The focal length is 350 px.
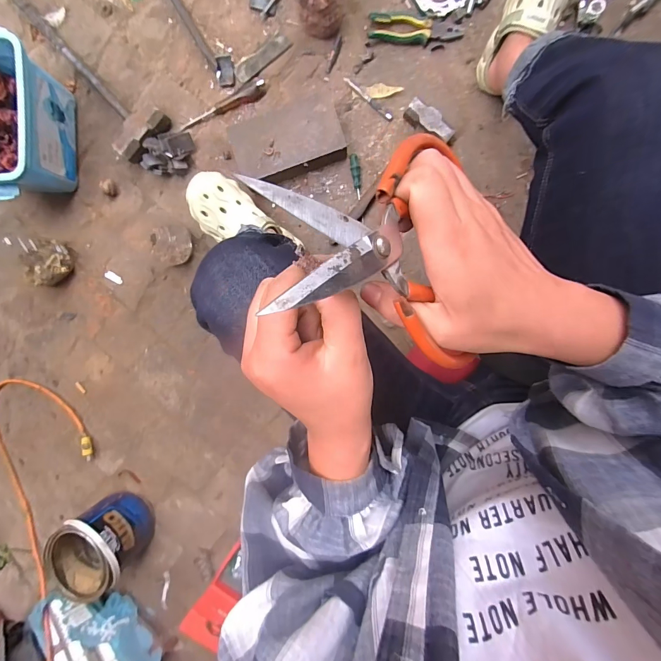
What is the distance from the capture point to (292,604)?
25.4 cm

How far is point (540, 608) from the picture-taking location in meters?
0.182

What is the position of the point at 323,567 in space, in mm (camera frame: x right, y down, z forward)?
(-6, 203, 303)

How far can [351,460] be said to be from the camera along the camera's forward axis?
241 mm

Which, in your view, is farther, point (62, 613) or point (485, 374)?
point (62, 613)

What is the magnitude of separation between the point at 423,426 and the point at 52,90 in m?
0.913

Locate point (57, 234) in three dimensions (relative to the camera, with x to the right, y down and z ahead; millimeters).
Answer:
(-622, -218, 805)

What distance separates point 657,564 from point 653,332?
0.415 ft

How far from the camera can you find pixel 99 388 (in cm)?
85.5

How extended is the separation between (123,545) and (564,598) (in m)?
0.897

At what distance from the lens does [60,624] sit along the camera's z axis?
0.834 metres

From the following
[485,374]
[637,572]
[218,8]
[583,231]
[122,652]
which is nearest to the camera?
[637,572]

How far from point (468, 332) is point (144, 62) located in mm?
909

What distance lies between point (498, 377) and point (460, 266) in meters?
0.331

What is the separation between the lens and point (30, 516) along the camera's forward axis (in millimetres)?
901

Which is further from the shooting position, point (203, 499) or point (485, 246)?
point (203, 499)

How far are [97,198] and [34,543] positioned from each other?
88.4cm

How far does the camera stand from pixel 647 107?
29.7cm

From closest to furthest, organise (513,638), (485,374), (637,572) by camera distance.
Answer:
(637,572), (513,638), (485,374)

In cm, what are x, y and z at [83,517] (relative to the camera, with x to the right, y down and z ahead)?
(-52.7, 40.0, 75.5)

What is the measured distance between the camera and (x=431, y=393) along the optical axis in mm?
442

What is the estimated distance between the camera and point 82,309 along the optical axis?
2.738ft

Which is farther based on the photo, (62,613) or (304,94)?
(62,613)
